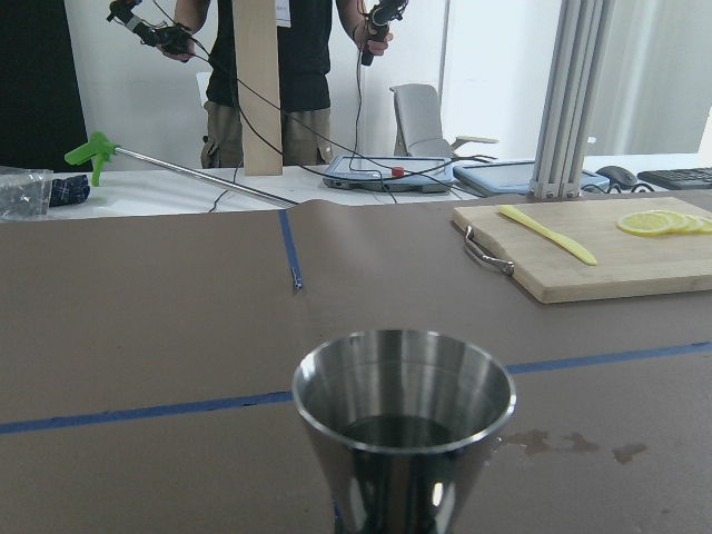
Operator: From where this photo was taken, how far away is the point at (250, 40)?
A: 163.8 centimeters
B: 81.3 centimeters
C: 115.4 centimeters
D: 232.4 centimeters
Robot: C: 115.4 centimeters
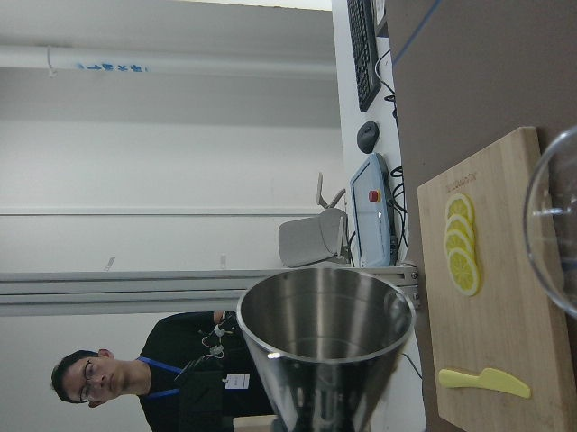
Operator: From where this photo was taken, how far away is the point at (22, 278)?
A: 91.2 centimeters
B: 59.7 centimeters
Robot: B: 59.7 centimeters
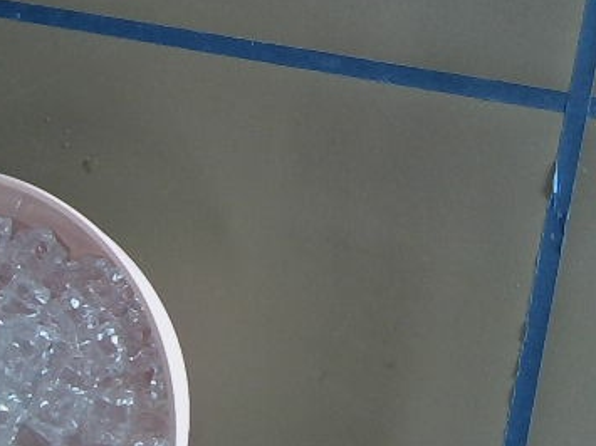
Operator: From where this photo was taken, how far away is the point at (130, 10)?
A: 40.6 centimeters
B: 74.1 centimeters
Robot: A: 40.6 centimeters
